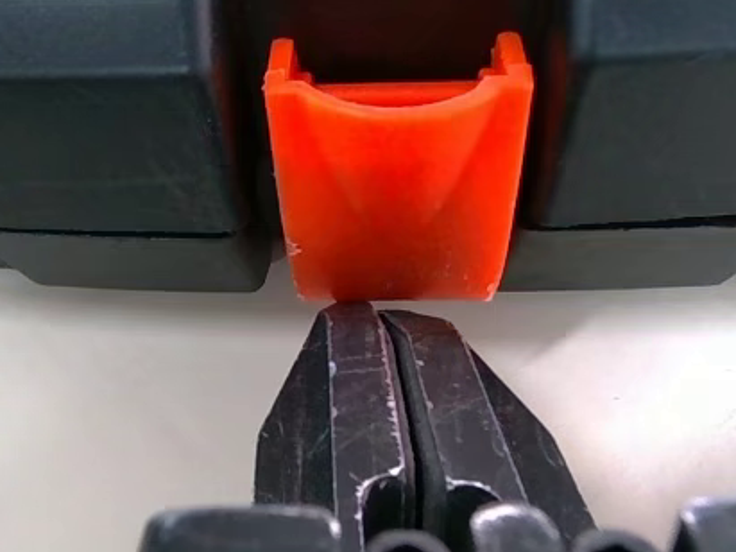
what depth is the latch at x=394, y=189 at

I'd estimate 7.3 centimetres.

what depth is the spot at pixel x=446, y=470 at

About 6.4 centimetres from the camera.

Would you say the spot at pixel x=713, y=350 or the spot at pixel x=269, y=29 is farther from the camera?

The spot at pixel x=713, y=350 lies farther out.

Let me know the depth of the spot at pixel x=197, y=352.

Approximately 11.8 centimetres.

